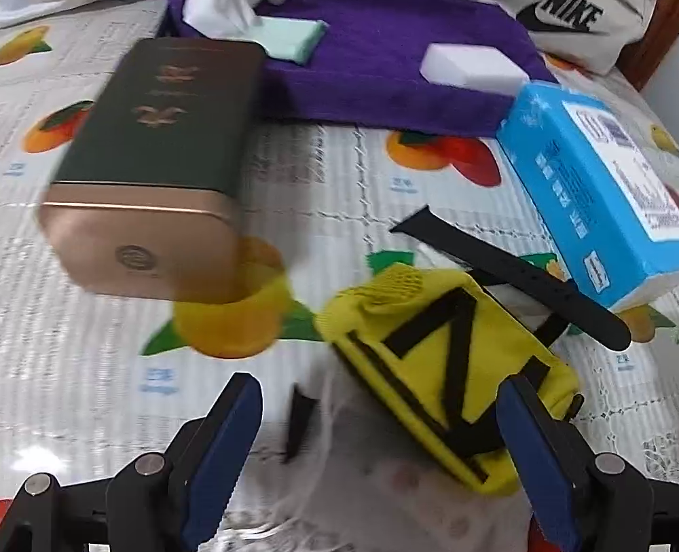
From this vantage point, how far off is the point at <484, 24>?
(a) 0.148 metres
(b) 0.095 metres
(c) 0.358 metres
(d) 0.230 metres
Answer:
c
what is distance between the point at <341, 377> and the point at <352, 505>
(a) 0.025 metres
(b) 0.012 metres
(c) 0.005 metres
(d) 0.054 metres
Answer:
d
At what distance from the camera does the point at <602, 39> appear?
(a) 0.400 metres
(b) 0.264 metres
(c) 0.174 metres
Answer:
a
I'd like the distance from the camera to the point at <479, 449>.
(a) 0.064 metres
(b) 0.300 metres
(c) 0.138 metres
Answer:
c
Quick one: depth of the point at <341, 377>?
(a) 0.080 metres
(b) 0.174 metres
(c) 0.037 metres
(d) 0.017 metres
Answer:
b
